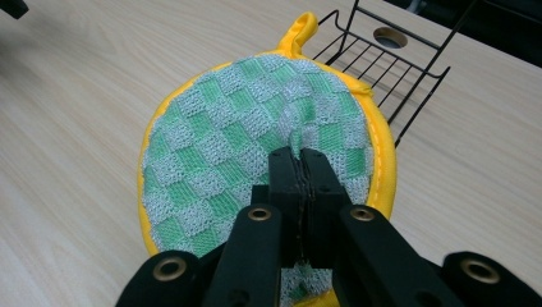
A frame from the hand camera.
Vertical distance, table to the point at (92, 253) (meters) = 0.000
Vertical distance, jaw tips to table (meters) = 0.141
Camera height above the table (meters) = 0.239
